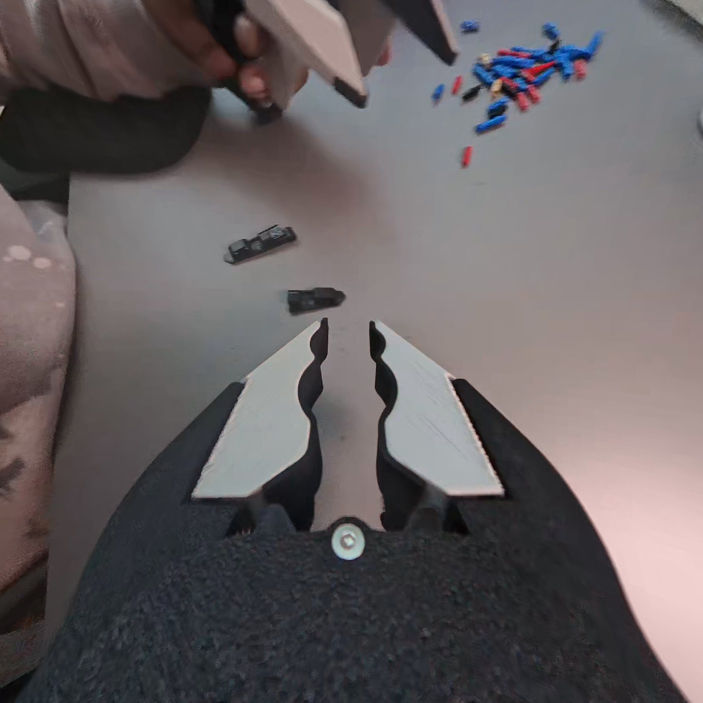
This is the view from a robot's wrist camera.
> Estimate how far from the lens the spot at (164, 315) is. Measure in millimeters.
207 millimeters.
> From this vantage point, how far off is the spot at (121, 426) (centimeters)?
18.8 centimeters from the camera.
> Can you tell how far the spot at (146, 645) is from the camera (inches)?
The camera is 1.6 inches from the spot at (146, 645).
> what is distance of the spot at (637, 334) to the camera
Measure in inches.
Estimated at 7.2 inches.
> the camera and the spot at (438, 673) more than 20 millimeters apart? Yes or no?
Yes
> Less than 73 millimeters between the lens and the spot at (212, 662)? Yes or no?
Yes
